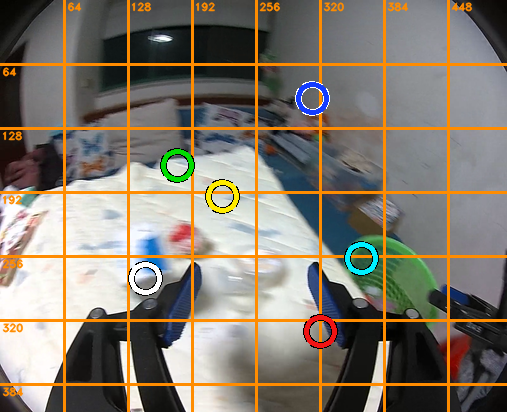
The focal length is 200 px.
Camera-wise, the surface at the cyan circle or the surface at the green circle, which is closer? Closer: the surface at the cyan circle
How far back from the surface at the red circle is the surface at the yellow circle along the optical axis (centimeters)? The gap is 21.5 cm.
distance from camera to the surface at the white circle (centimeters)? The camera is 13.0 cm from the surface at the white circle.
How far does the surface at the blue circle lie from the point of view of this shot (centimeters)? 135.6 cm from the camera.
